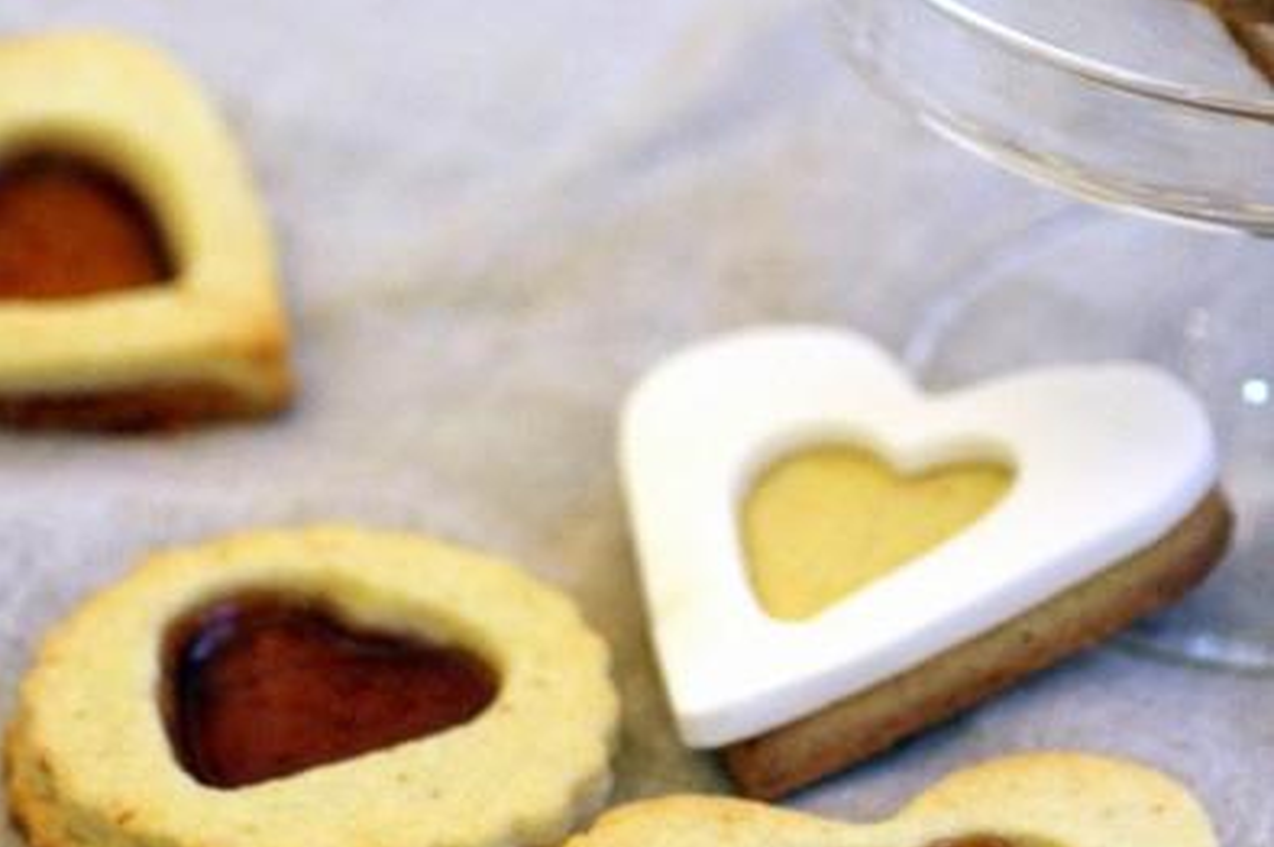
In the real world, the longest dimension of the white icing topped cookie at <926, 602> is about 5.8 cm.
